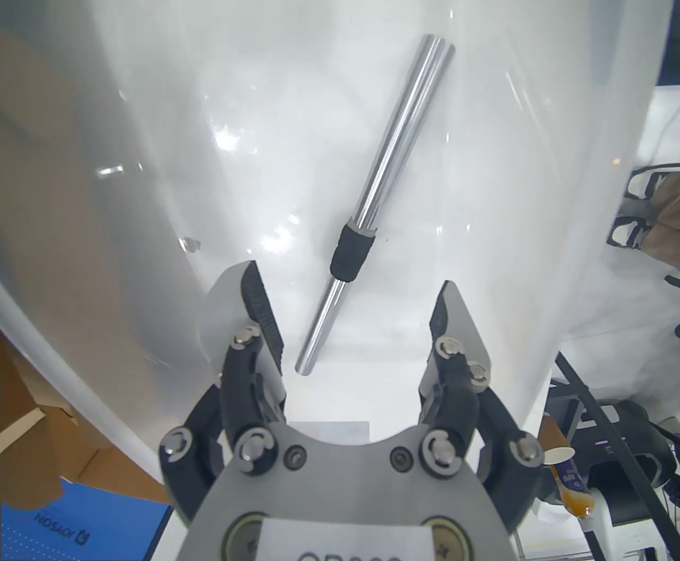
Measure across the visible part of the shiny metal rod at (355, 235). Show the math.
Real size ≈ 22.8 cm
Endpoints: (298, 371), (441, 37)
Apparent size = sqrt((441 - 298)^2 + (371 - 37)^2) = 363 px
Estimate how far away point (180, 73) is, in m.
0.12
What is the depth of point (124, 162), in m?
0.13
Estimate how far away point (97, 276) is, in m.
0.12
